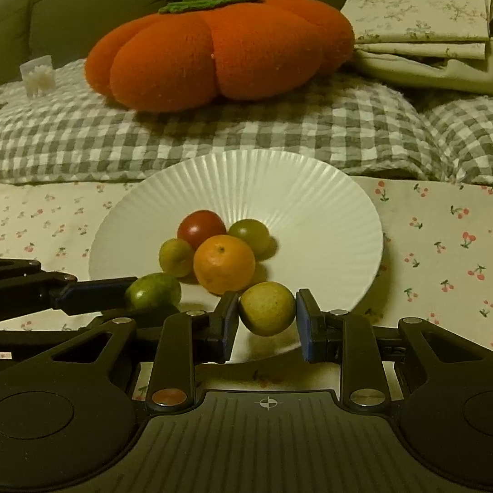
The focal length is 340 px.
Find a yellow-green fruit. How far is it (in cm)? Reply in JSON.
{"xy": [177, 252], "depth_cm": 22.8}
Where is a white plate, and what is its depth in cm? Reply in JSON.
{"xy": [323, 221], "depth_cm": 26.2}
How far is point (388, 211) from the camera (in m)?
0.29
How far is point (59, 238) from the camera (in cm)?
29.7
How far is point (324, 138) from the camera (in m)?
0.33
